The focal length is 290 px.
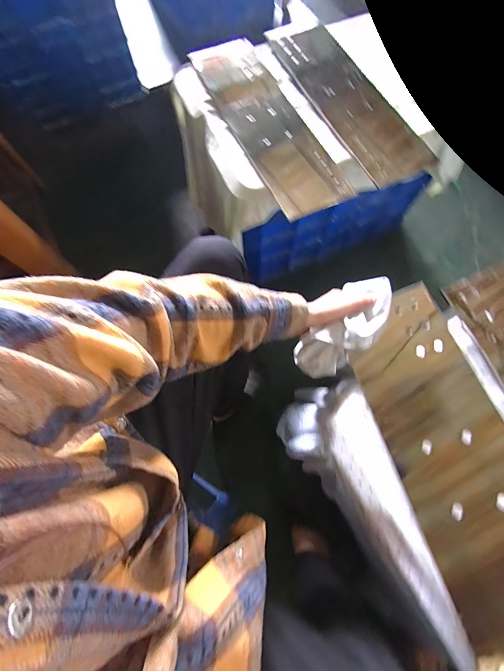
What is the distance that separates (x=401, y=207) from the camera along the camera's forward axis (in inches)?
33.67

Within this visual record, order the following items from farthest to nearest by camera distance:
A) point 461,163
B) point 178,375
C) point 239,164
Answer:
point 461,163 → point 239,164 → point 178,375

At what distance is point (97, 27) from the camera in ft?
2.679

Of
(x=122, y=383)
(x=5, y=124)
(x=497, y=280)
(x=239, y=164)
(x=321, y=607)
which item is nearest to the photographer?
(x=122, y=383)

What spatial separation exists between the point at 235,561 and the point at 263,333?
11.20 inches

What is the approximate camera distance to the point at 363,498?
16.50 inches

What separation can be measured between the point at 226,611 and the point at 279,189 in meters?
0.633

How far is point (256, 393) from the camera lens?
885 millimetres

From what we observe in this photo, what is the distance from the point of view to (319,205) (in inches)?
22.07

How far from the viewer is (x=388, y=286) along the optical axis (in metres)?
0.475

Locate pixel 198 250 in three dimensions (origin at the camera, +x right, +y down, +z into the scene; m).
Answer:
(-0.083, -0.132, 0.446)

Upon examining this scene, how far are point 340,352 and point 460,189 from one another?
92.3 centimetres

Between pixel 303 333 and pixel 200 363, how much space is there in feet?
0.563

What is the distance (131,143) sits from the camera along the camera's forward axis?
3.676 feet

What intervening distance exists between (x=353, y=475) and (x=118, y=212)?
1329 mm

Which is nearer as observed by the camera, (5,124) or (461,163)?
(461,163)

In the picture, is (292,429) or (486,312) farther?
(292,429)

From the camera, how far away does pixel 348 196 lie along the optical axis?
57.4 centimetres

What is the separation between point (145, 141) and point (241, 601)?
4.433 feet

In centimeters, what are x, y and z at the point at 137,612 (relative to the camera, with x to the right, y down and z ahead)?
(-7.5, 18.2, 19.0)

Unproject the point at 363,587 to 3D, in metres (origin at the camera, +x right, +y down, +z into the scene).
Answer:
(0.225, 0.509, 0.582)

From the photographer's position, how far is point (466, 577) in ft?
1.241

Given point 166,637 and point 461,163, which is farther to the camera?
point 461,163
